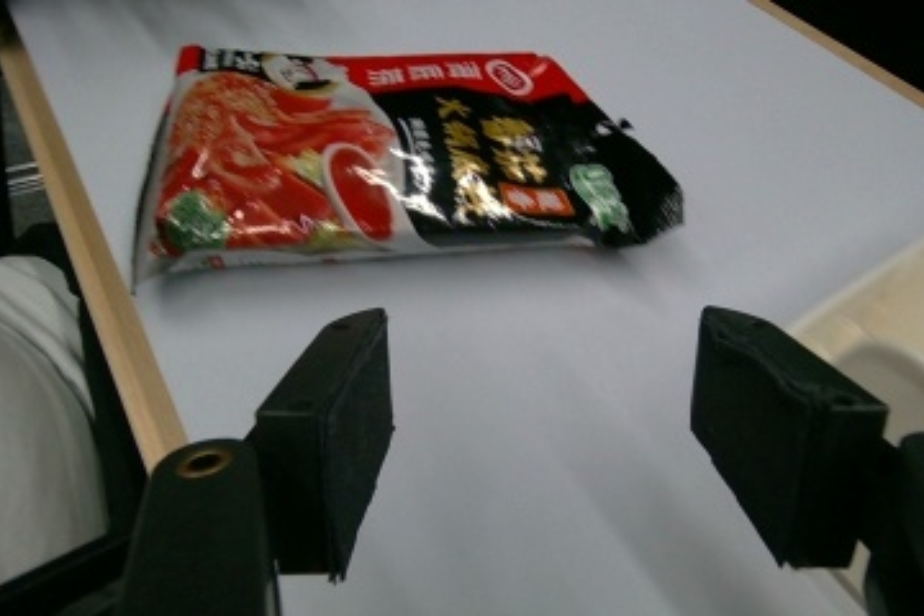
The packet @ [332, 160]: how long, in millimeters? about 216 mm
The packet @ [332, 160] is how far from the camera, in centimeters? about 23.6 cm
